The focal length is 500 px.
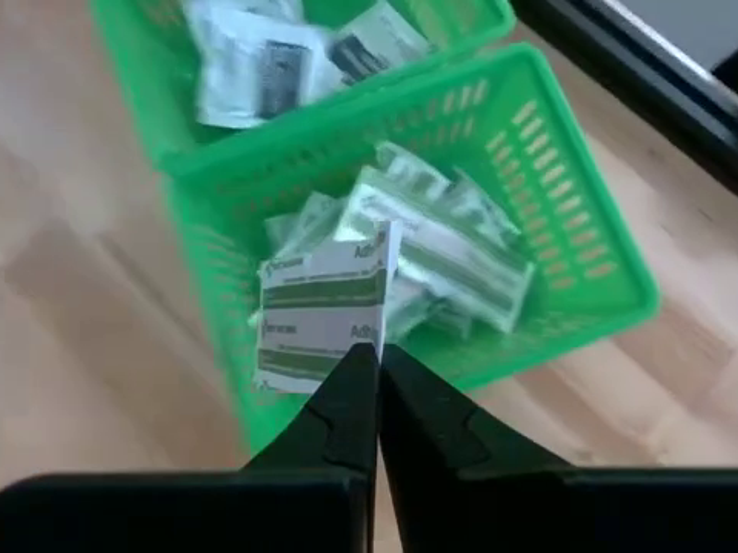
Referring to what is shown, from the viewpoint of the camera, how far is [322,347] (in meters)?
0.136

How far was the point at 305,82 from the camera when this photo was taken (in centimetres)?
22.9

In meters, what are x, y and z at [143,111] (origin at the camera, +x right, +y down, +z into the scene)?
(-0.086, -0.063, 0.184)

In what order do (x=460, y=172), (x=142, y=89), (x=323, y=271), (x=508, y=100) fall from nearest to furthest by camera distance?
(x=323, y=271)
(x=142, y=89)
(x=508, y=100)
(x=460, y=172)

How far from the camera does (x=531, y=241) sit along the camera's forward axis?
0.759 ft

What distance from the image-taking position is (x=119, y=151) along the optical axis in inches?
9.37

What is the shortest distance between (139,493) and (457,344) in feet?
0.641

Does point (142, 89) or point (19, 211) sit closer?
point (142, 89)

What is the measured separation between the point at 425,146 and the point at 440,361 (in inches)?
3.81

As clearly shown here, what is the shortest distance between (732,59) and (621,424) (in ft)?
0.628

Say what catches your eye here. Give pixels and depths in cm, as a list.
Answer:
- green bin (571, 231): 20.9 cm

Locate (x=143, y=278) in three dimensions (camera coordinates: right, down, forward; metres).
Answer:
(-0.107, 0.001, 0.228)

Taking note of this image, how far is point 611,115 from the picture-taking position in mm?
257

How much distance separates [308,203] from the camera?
220 mm

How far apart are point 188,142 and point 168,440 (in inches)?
5.35

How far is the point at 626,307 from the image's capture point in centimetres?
18.9

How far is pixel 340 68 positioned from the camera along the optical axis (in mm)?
238

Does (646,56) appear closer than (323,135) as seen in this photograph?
No
